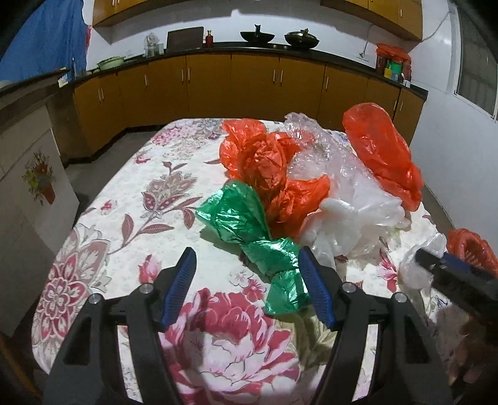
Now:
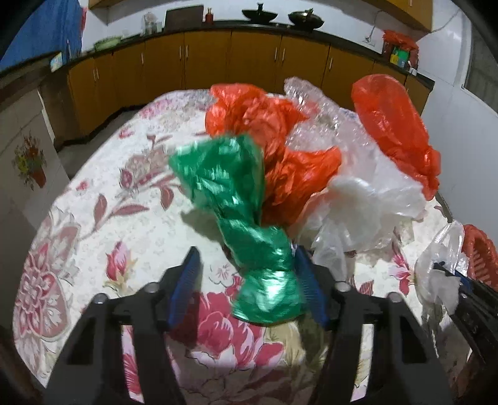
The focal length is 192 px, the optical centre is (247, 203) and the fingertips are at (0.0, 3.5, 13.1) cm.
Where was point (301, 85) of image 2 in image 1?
[298, 119]
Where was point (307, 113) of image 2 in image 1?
[304, 145]
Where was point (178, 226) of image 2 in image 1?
[201, 242]
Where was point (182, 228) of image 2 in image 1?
[204, 243]
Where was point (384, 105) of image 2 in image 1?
[371, 131]
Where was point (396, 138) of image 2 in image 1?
[382, 159]
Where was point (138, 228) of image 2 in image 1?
[166, 244]
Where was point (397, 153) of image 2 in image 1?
[383, 172]
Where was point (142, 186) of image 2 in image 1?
[165, 208]
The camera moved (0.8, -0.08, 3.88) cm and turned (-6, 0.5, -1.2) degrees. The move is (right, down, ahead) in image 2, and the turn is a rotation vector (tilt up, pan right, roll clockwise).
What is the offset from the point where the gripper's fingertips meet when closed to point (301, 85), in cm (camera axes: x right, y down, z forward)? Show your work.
In image 1: (298, 119)
Lens distortion: too large to triangulate
Depth by eye ≈ 17.8 cm
Right of the camera ≈ 5.9 cm
Down from the camera ≈ -13.1 cm
From the fingertips = (right, down, depth) - fingertips = (5.9, -13.1, 17.8) - (0.0, 3.5, 13.1) = (5.9, -16.6, 4.7) cm
Between the fingers? no
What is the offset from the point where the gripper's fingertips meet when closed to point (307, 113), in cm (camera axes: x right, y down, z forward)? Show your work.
In image 1: (304, 145)
Lens distortion: too large to triangulate
Depth by eye ≈ 15.6 cm
Right of the camera ≈ 5.5 cm
Down from the camera ≈ -8.3 cm
From the fingertips = (right, down, depth) - fingertips = (5.5, -8.3, 15.6) - (0.0, 3.5, 13.1) = (5.5, -11.8, 2.5) cm
Between the fingers? no
